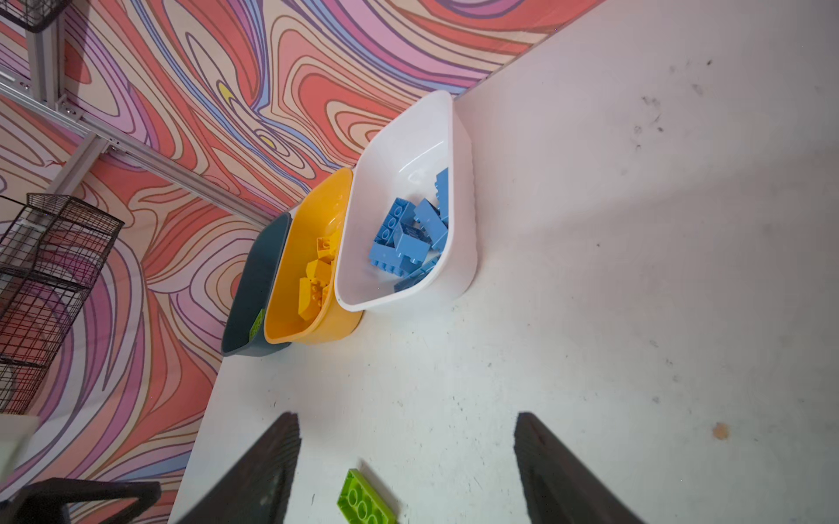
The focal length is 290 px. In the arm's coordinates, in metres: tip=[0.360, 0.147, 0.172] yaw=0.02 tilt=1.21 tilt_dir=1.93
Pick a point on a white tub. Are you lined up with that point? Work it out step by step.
White tub: at (424, 143)
Going straight down, the gripper lands at: (561, 452)
Error right in the image ≈ -0.066 m
Error up in the image ≈ 0.344 m
Image right, in the arm's axes = (cos(yaw), sin(yaw)) = (cos(0.02), sin(0.02)) = (1.000, 0.020)
Image up, in the arm's axes = (-sin(yaw), cos(yaw)) = (-0.020, 1.000)
Move = error right × image right + error up × image up = -0.066 × (1.000, 0.020) + 0.344 × (-0.020, 1.000) = (-0.073, 0.343) m
New position = tip + move = (0.360, 0.147) + (-0.073, 0.343) = (0.287, 0.490) m
Length of the move = √((-0.073)² + 0.343²) = 0.351 m
Lined up (within 0.02 m)? 0.351 ≥ 0.02, so no
